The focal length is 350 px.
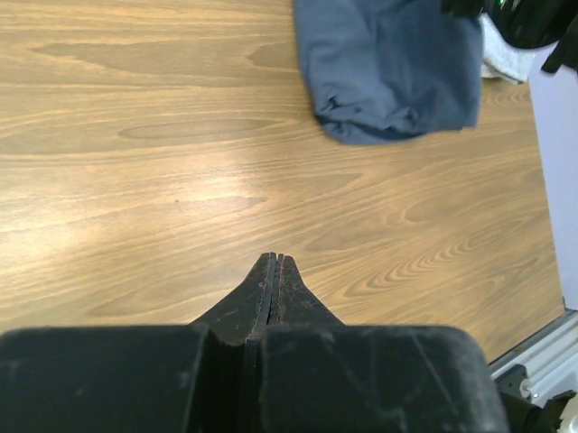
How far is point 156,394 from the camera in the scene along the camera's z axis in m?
0.03

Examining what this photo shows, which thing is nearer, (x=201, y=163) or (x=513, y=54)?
(x=201, y=163)

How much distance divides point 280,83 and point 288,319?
0.36 metres

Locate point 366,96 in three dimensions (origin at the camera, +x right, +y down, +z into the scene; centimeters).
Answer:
(8.8, -14.8, 41.5)

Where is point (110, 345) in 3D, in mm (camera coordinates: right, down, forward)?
(-17, 12, 33)

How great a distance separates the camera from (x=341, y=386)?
0.03 meters

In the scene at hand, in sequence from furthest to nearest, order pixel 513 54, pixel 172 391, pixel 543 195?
pixel 543 195
pixel 513 54
pixel 172 391

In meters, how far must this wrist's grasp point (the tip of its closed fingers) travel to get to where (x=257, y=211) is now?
0.23

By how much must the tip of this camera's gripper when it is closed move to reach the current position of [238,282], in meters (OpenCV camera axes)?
(-0.048, 0.046, 0.208)

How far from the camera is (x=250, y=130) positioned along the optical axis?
0.37 metres

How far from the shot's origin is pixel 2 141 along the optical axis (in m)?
0.27

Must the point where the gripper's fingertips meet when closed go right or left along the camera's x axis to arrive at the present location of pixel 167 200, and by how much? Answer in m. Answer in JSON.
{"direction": "left", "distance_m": 0.110}

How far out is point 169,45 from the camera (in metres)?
0.34

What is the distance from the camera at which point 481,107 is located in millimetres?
563

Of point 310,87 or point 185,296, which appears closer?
point 185,296

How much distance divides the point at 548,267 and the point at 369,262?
42.4 cm

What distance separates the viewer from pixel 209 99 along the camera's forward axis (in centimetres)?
35.1

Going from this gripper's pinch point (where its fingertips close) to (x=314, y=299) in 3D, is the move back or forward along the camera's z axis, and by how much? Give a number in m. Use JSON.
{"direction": "back", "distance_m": 0.057}

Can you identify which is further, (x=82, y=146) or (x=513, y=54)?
(x=513, y=54)

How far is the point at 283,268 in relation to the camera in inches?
4.72

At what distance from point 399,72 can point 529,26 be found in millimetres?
202

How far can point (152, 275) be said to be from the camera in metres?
0.32

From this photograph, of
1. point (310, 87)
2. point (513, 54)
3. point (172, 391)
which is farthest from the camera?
point (513, 54)

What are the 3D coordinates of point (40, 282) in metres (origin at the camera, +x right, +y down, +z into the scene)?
(-0.201, 0.049, 0.279)

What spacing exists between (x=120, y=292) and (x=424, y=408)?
324 millimetres

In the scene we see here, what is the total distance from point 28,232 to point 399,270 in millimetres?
400

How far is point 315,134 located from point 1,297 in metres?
0.33
